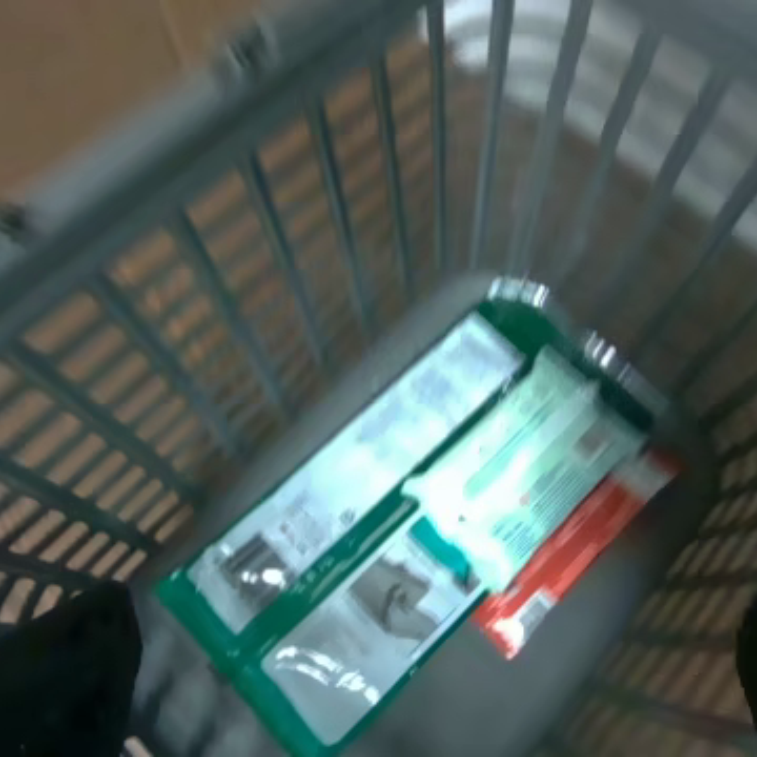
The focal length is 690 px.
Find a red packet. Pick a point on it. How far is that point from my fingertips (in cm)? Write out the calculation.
Where the fingertips would meet: pixel (426, 620), depth ~ 9.5 cm
Red packet: pixel (509, 610), depth ~ 39.0 cm
Ahead = object depth - fingertip depth = 39.0 - 9.5 = 29.5 cm
Right of the fingertips ~ 4.5 cm
Down from the fingertips ~ 9.9 cm
Straight-line distance = sqrt(ahead**2 + right**2 + down**2) = sqrt(29.5**2 + 4.5**2 + 9.9**2) = 31.4 cm
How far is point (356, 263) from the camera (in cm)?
37.3
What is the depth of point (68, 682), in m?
0.079
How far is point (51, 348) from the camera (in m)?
0.251
